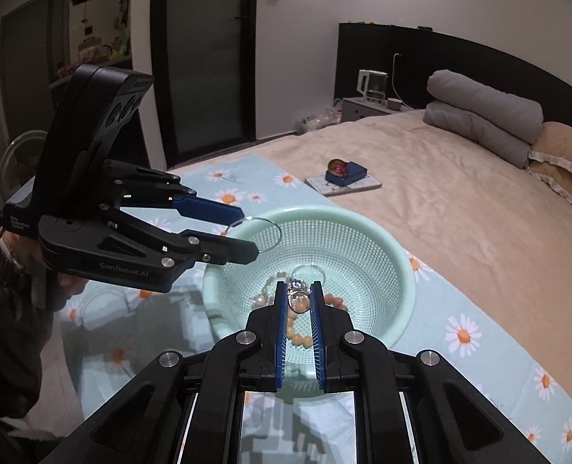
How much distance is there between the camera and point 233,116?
1624 millimetres

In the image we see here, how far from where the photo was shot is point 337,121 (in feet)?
5.938

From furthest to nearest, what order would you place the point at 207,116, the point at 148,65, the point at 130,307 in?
the point at 207,116
the point at 148,65
the point at 130,307

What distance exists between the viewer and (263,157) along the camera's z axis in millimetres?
617

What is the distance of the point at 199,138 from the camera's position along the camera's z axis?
5.133 feet

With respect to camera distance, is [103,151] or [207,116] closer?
[103,151]

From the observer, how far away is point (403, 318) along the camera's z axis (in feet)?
0.629

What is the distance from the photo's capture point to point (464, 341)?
23.3cm

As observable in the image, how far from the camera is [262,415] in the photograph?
7.59 inches

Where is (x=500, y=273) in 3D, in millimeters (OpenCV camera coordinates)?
(367, 74, 309)

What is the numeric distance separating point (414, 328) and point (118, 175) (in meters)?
0.339

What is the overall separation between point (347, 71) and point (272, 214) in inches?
81.07

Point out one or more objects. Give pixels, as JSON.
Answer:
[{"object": "small sparkly ring", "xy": [297, 288]}]

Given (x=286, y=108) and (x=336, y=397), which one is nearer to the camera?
(x=336, y=397)

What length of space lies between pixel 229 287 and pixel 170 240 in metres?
0.153

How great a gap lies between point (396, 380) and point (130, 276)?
120mm

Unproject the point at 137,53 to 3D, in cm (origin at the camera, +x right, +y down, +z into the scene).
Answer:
(-87.2, -102.2, 97.8)

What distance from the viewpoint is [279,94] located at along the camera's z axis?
1724 millimetres
